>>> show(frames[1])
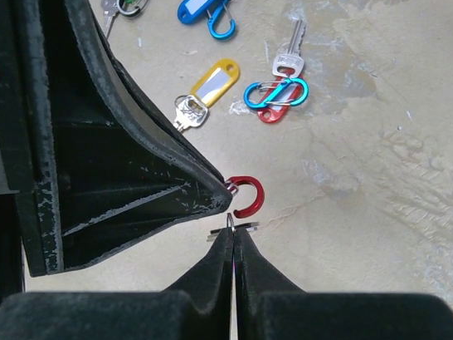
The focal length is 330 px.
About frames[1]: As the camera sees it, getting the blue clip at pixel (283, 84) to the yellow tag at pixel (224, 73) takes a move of 1.9 inches to the left, 0.5 inches up and 0.5 inches forward.
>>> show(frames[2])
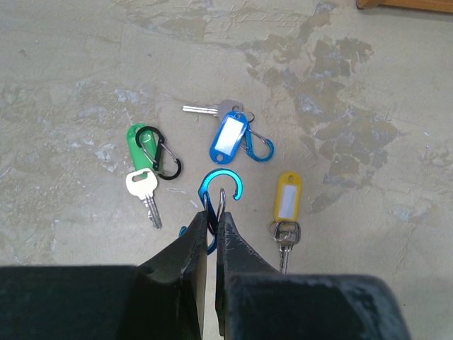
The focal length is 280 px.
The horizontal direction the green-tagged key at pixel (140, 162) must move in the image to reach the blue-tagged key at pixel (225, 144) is right.
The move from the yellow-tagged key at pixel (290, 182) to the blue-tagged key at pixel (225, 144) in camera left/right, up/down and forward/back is 2.3 inches to the left, 1.3 inches up and 0.3 inches back.
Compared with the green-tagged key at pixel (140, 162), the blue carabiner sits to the right in the photo.
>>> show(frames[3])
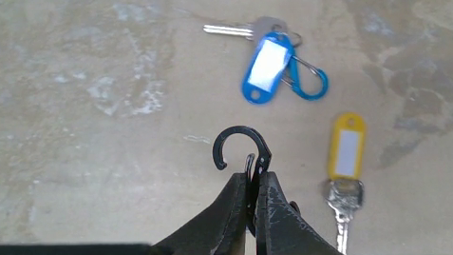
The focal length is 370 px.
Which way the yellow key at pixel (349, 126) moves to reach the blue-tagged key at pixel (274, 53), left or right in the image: left.
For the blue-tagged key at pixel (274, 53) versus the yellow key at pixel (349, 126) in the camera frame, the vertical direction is up.
